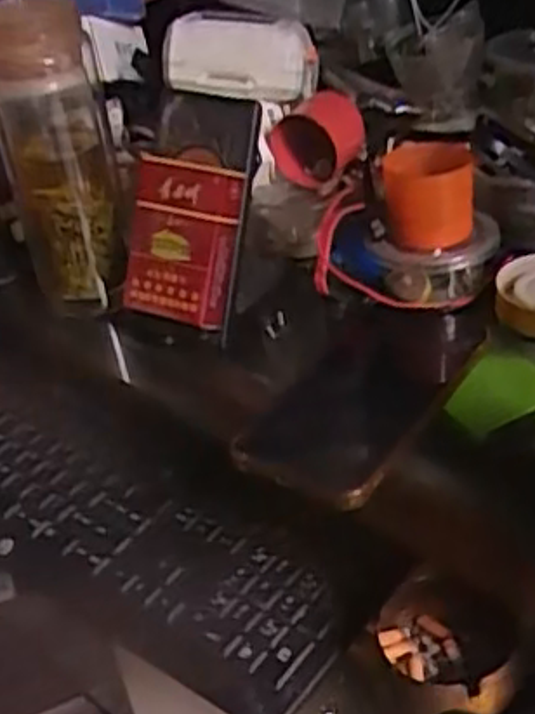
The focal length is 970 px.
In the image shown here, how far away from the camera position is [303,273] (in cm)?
63.1

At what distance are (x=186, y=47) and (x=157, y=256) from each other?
13.2 centimetres

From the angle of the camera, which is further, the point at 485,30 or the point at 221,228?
the point at 485,30

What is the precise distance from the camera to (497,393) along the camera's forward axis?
550 mm

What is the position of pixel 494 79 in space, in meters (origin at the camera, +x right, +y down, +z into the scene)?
(0.158, -0.192, 0.686)

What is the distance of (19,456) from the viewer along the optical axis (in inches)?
27.22

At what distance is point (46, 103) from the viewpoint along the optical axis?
0.639 metres

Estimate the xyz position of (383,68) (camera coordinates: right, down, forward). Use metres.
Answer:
(0.083, -0.203, 0.707)

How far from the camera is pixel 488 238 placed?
574mm

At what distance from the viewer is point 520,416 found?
549 mm

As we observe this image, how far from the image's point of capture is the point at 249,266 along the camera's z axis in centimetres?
62.5

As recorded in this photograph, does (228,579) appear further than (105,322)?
No

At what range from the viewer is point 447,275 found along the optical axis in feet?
1.919

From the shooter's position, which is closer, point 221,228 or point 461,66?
point 221,228

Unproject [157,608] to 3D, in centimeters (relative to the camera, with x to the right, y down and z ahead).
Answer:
(-6.6, 14.9, 56.8)

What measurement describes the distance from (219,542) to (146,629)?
0.071 m

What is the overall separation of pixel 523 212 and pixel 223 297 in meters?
0.203

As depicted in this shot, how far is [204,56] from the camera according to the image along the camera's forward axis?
604 millimetres

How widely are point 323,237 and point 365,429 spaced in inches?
4.76

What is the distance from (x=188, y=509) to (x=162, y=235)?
0.566ft

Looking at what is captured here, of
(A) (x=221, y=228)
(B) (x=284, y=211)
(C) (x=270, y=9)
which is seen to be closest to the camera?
(A) (x=221, y=228)

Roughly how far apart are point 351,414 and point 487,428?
8.1cm

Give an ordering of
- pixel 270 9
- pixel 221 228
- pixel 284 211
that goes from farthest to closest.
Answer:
pixel 270 9
pixel 284 211
pixel 221 228
